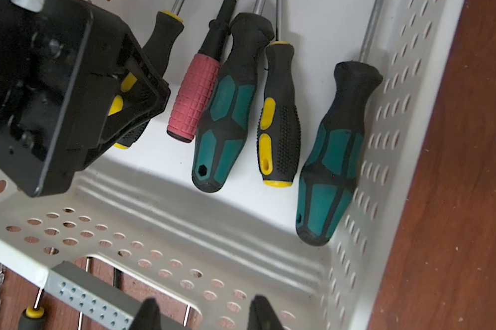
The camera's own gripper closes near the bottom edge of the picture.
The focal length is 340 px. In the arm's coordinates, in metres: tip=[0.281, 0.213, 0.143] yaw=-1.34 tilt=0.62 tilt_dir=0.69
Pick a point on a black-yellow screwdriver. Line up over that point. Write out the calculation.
Black-yellow screwdriver: at (278, 129)
Spot straight below the gripper: (265, 224)
Error right in the image ~ 0.012 m
Error up in the image ~ 0.057 m
Image right, in the arm's axes = (cos(yaw), sin(yaw)) = (cos(-1.34), sin(-1.34)) = (0.229, -0.973)
Image up, in the arm's axes = (-sin(yaw), cos(yaw)) = (0.973, 0.229)
Move = error right * image right + error up * image up = 0.012 * (0.229, -0.973) + 0.057 * (0.973, 0.229) = (0.058, 0.001) m
Target = tip + move = (0.281, 0.213) + (0.058, 0.001) = (0.339, 0.214) m
Length of the move = sqrt(0.058**2 + 0.001**2) = 0.058 m
Lined up already (within 0.02 m)? 0.058 >= 0.02, so no
